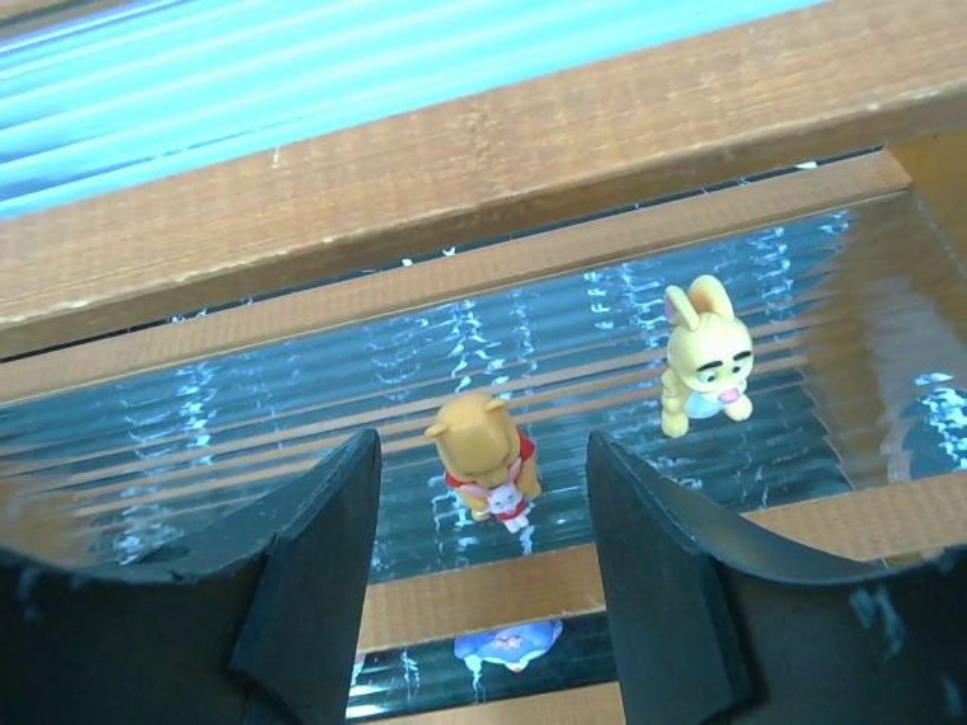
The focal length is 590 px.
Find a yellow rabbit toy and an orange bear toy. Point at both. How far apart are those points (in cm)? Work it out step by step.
Yellow rabbit toy: pixel (703, 363), depth ≈ 16.7 cm
Orange bear toy: pixel (487, 441), depth ≈ 16.4 cm
Difference across the image ≈ 6.5 cm
Depth difference = 16.7 - 16.4 = 0.3 cm
Distance = √(difference across the image² + depth difference²) = √(6.5² + 0.3²) = 6.5 cm
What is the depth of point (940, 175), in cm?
20.8
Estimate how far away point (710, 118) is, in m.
0.077
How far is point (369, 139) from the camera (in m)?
0.086
